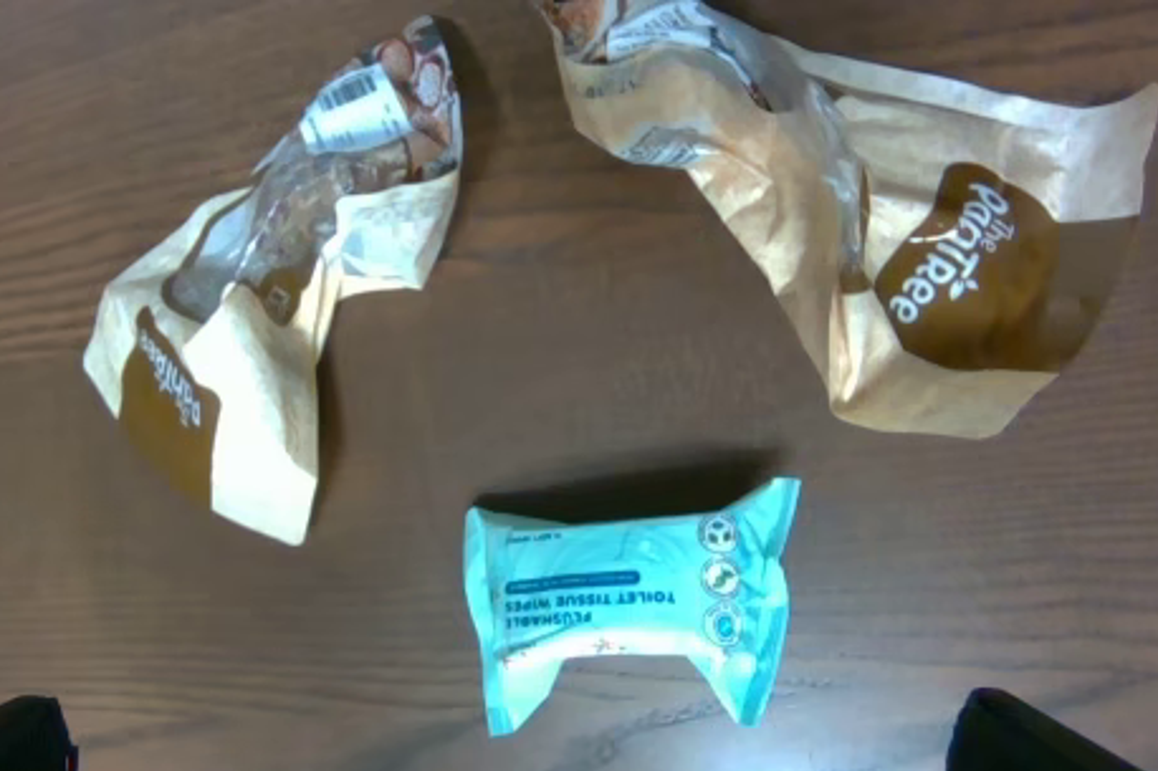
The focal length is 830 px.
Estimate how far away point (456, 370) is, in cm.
34.6
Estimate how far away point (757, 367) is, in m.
0.311
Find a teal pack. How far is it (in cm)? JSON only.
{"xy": [630, 607], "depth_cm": 27.8}
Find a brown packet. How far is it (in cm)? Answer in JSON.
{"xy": [241, 355], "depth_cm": 31.0}
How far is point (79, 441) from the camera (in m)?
0.402
